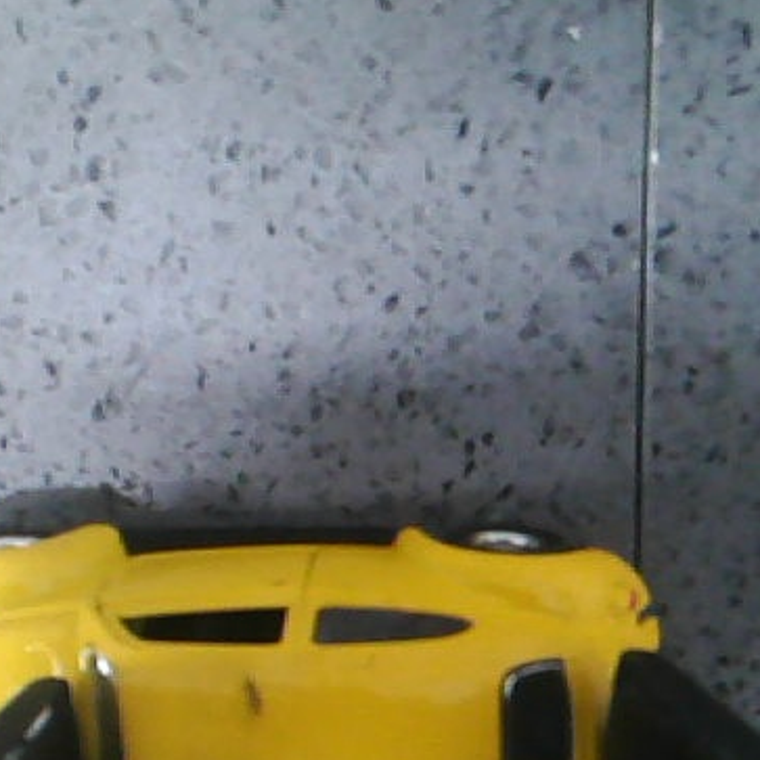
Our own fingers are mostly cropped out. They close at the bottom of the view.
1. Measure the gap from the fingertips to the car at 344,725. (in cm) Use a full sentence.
From the fingertips, the distance to the car at 344,725 comes to 0.8 cm.
